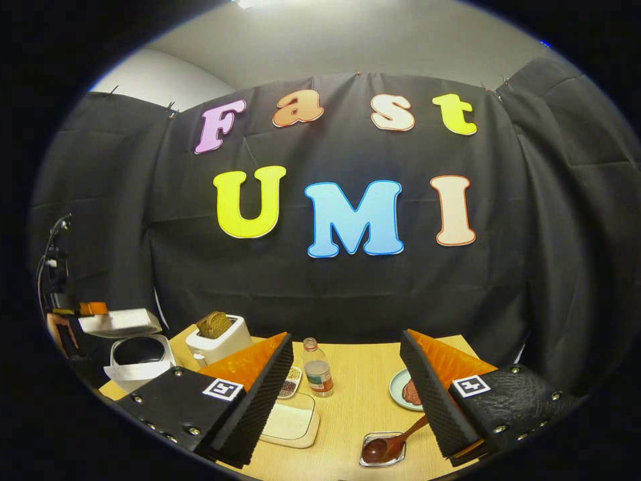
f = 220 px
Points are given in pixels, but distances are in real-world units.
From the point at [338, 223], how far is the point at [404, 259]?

approximately 29.3 centimeters

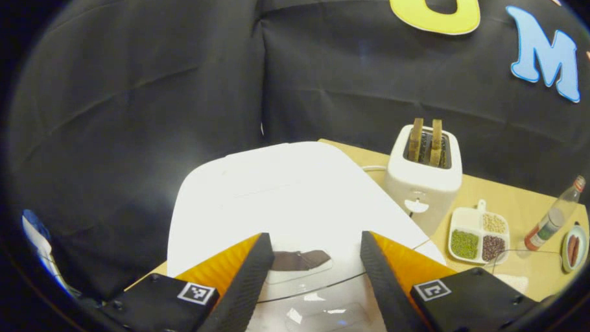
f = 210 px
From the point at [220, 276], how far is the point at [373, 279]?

approximately 8.4 centimeters

